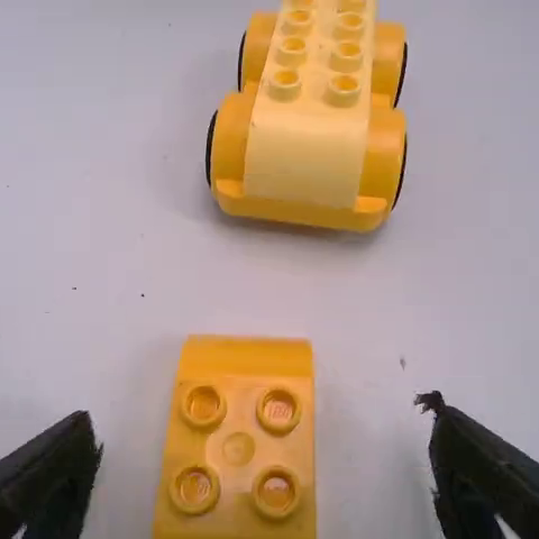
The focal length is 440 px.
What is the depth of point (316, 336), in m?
0.127
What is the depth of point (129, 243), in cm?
14.5
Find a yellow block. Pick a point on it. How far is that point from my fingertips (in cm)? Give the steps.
Where the fingertips would meet: pixel (263, 432), depth ≈ 9.5 cm
Yellow block: pixel (237, 468), depth ≈ 8.8 cm
Ahead = object depth − fingertip depth = 8.8 − 9.5 = -0.7 cm
Right of the fingertips ≈ -0.5 cm
Down from the fingertips ≈ 0.5 cm
Distance = √(ahead² + right² + down²) = √((-0.7)² + (-0.5)² + 0.5²) = 1.0 cm
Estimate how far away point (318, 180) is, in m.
0.121
